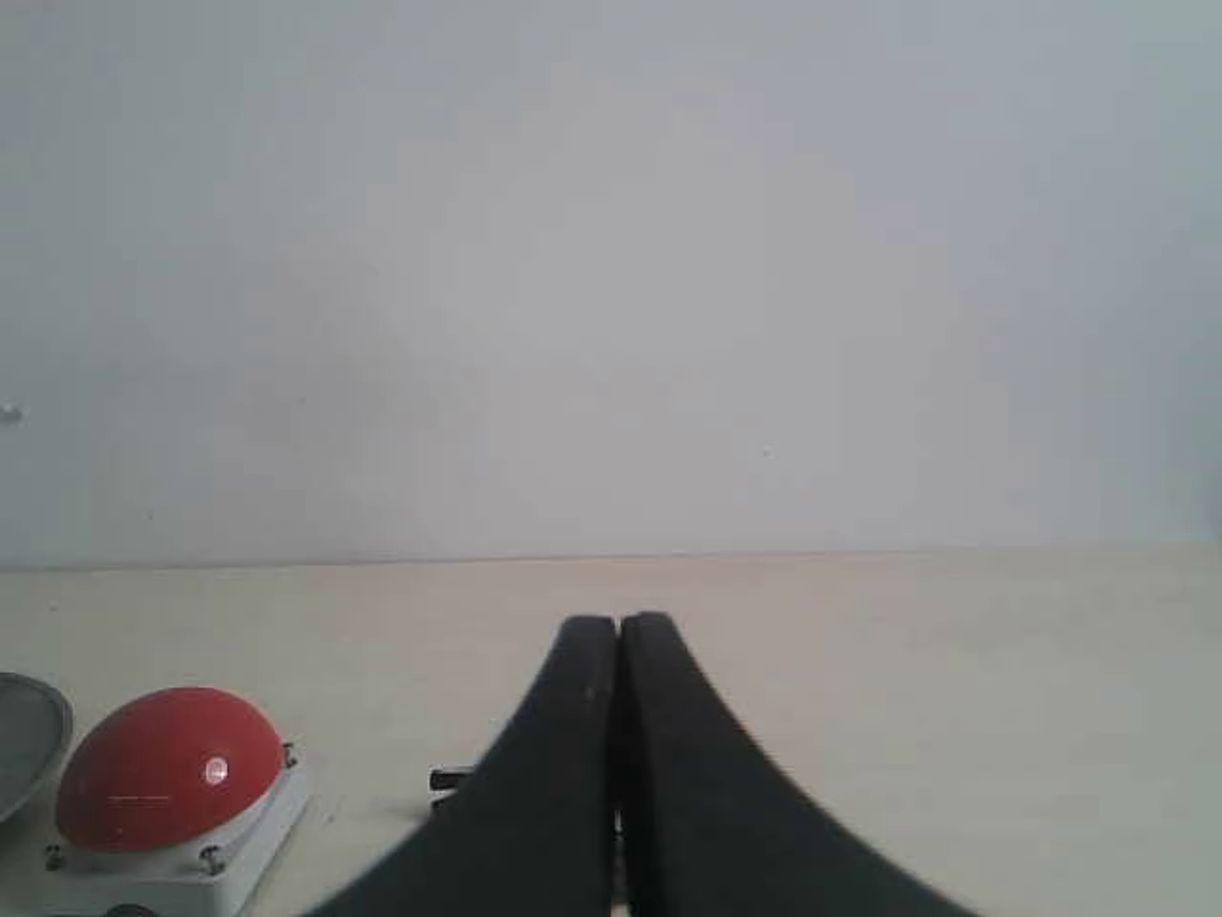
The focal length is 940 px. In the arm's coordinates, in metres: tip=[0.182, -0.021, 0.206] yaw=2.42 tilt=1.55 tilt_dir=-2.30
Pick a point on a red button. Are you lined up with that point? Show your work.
Red button: pixel (170, 768)
Spot straight below the gripper: below the image
Gap right in the image: about -0.183 m
Gap up in the image: about 0.216 m
Image right, in the arm's axes = (cos(yaw), sin(yaw)) = (cos(2.42), sin(2.42)) = (-0.751, 0.661)
Image up, in the arm's axes = (-sin(yaw), cos(yaw)) = (-0.661, -0.751)
Move = gap right * image right + gap up * image up = -0.183 * (-0.751, 0.661) + 0.216 * (-0.661, -0.751) = (-0.005, -0.283) m
Goal = tip + move = (0.182, -0.021) + (-0.005, -0.283) = (0.177, -0.304) m
Length of the move = sqrt((-0.005)^2 + (-0.283)^2) = 0.283 m
Lined up (within 0.02 m)? 0.283 >= 0.02, so no
